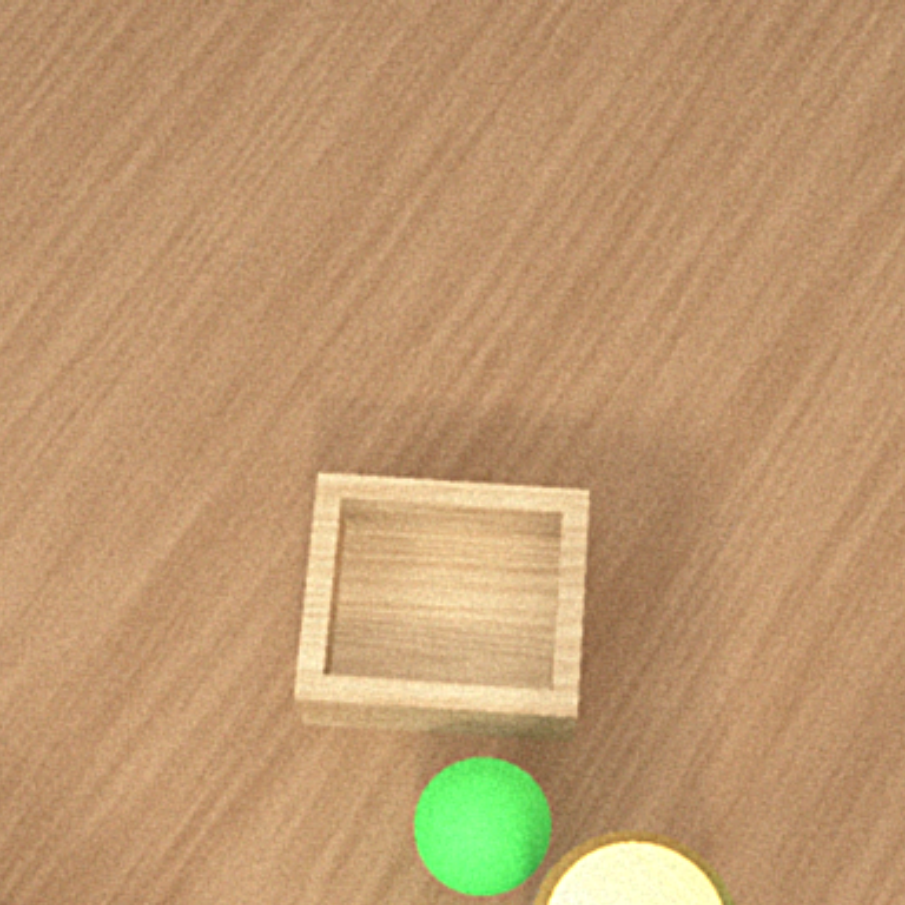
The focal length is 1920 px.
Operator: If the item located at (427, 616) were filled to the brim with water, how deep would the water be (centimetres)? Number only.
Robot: 2.3
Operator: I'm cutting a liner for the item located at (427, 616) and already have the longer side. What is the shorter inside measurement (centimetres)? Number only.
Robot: 6.0
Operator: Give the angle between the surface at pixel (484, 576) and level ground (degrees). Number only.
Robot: 0
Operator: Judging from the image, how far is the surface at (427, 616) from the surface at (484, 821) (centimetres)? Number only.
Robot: 8.5
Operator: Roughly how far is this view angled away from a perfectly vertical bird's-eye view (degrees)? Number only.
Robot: 23
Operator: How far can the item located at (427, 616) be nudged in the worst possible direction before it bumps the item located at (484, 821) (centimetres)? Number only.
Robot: 1.3
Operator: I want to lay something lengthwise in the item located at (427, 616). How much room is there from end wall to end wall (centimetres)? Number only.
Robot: 7.2
